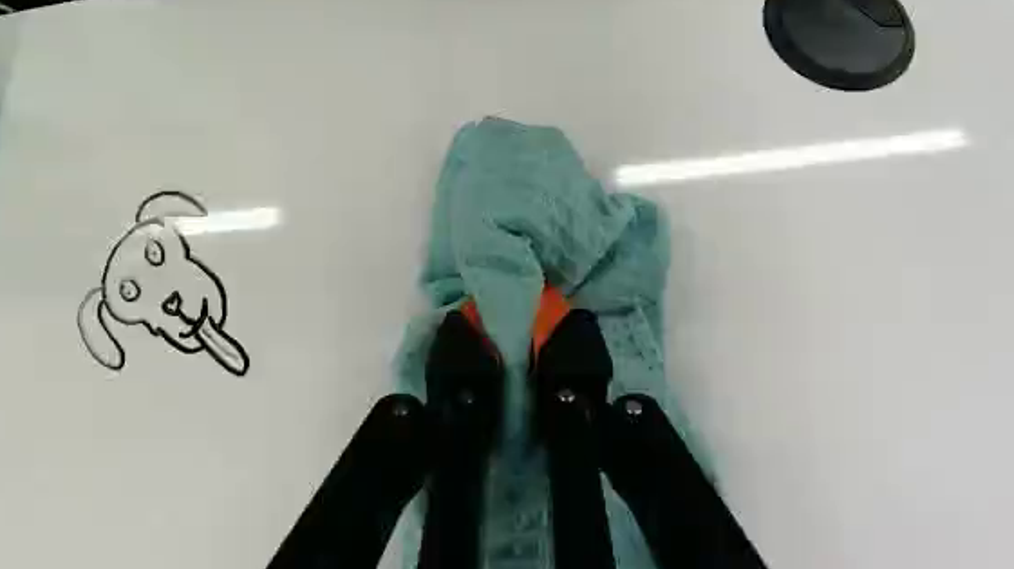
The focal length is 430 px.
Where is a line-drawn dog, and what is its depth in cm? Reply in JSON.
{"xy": [165, 289], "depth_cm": 22.0}
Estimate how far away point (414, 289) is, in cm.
21.9
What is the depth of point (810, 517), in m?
0.19
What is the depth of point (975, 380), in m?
0.21
